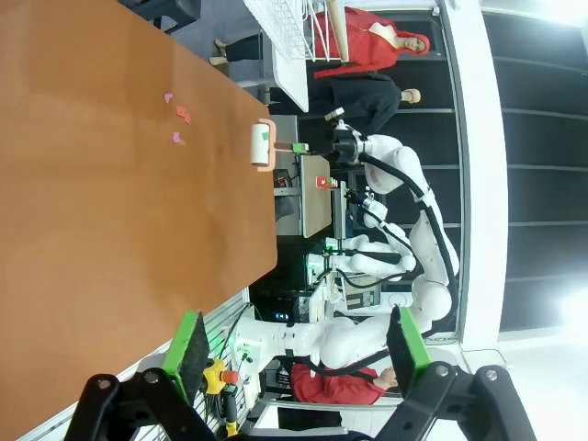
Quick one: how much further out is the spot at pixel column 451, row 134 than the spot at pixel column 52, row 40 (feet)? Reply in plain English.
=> My estimate is 8.9 ft.
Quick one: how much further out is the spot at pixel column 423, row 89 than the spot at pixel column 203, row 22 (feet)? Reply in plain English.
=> My estimate is 2.9 ft.
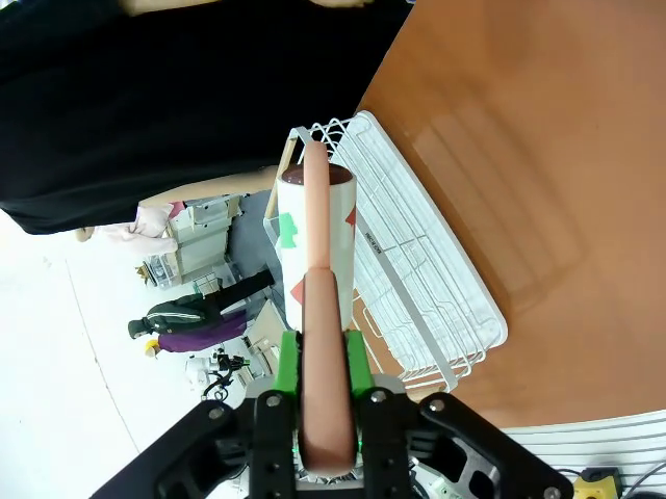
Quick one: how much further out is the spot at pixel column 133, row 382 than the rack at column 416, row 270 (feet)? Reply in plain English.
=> My estimate is 13.6 ft.
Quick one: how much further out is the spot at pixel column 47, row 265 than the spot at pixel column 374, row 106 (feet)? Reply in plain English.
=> My estimate is 14.6 ft.
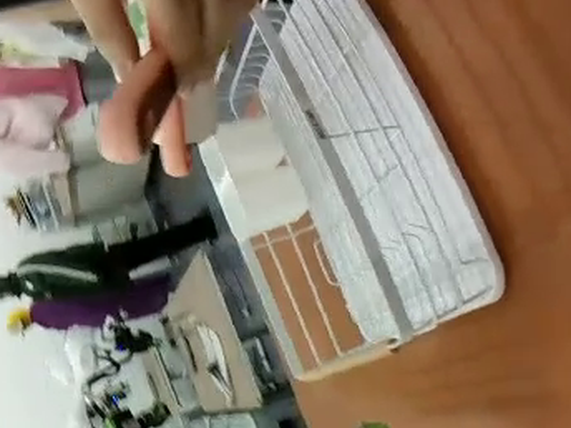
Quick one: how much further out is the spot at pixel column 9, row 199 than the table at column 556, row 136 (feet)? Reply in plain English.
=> My estimate is 17.6 ft.
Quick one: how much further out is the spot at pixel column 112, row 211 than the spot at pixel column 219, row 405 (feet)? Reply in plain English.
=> My estimate is 10.6 ft.
